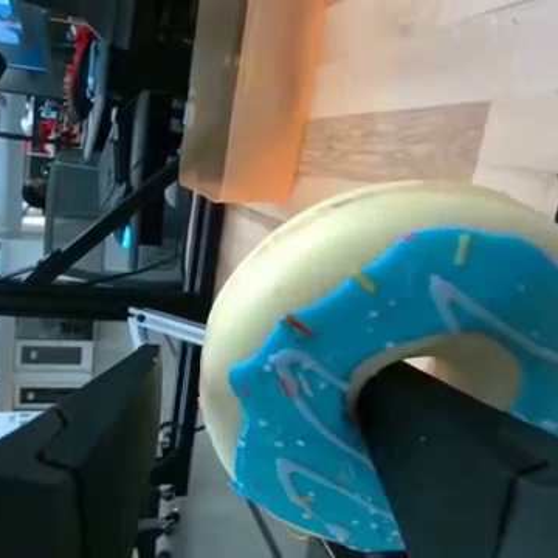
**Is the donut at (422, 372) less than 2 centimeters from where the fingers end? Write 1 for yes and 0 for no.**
0

